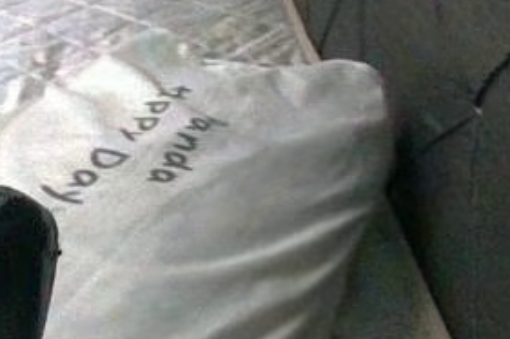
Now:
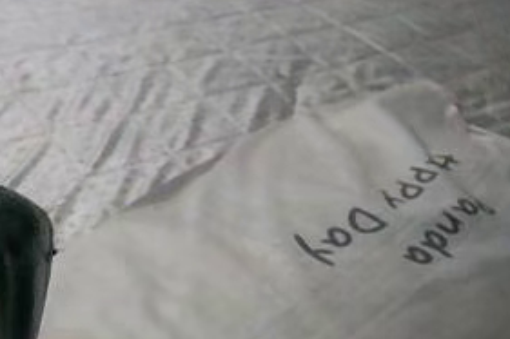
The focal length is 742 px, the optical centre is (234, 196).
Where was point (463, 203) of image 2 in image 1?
[196, 122]
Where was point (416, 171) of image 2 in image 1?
[150, 105]
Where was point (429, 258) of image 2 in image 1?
[172, 175]
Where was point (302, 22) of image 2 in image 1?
[49, 10]
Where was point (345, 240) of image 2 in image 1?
[91, 178]
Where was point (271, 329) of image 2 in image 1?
hidden
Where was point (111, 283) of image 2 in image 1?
out of view
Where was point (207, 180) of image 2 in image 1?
out of view
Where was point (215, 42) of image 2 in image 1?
out of view
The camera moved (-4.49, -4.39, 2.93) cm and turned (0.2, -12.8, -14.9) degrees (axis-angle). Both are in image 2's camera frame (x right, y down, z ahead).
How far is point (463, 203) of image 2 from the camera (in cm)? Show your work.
In image 1: (196, 122)
Lens distortion: small
Corrected for the turn = (196, 122) rotated by (-0.2, 12.8, 14.9) degrees = (382, 138)
Shift in x = 382 - 463 = -81 px
Pixels from centre = 382 - 234 = 148 px
Depth = (focal length * move right - pixels from centre * move ahead) / shift = (742 * (-4.49) - 148 * 2.93) / (-81) = (-3331.58 - 433.64) / (-81) = -3765.22 / (-81) = 46.5 cm
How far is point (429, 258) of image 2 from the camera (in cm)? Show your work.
In image 1: (172, 175)
Lens distortion: small
Corrected for the turn = (172, 175) rotated by (-0.2, 12.8, 14.9) degrees = (344, 184)
Shift in x = 344 - 429 = -85 px
Pixels from centre = 344 - 234 = 110 px
Depth = (focal length * move right - pixels from centre * move ahead) / shift = (742 * (-4.49) - 110 * 2.93) / (-85) = (-3331.58 - 322.3) / (-85) = -3653.88 / (-85) = 43.0 cm
